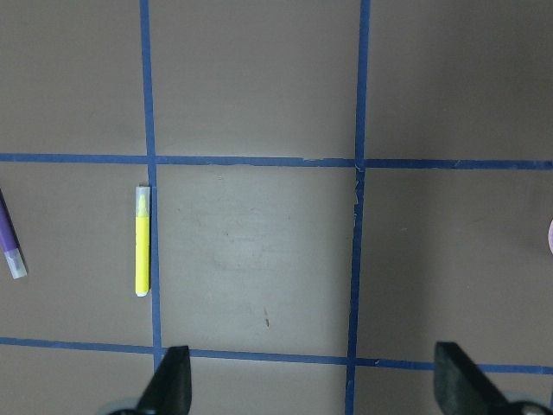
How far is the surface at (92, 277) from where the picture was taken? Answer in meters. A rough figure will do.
Depth: 0.50 m.
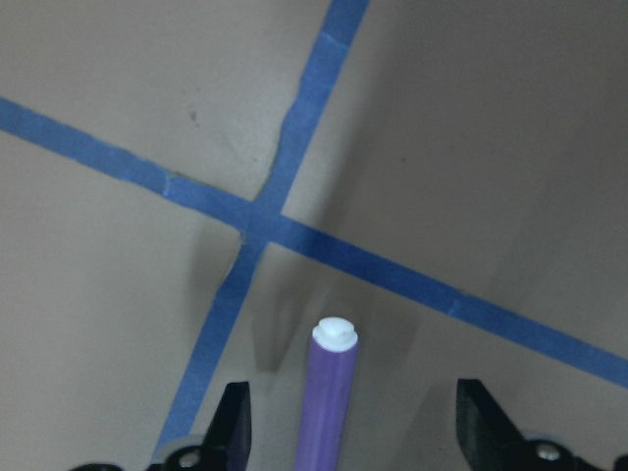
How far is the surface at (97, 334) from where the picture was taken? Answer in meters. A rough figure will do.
Depth: 0.16 m.
